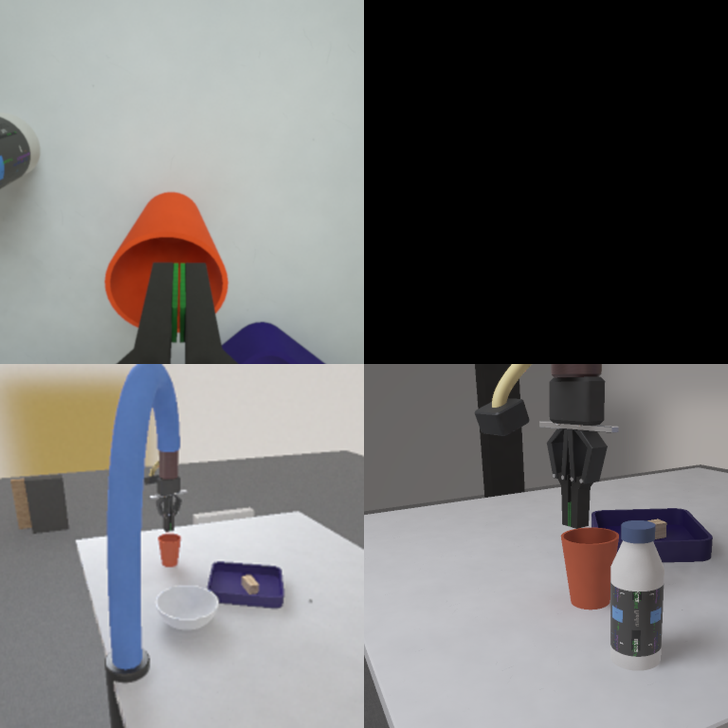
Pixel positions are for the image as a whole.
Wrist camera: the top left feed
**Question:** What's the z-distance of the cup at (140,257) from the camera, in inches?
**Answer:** 8.2 in

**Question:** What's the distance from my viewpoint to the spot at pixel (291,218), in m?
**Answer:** 0.238 m

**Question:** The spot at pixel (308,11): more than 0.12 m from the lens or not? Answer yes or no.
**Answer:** yes

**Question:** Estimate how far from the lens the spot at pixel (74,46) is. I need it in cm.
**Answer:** 19.6 cm

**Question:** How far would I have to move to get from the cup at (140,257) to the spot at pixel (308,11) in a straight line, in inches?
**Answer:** 8.0 in

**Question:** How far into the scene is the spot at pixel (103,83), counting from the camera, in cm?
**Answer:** 20.3 cm

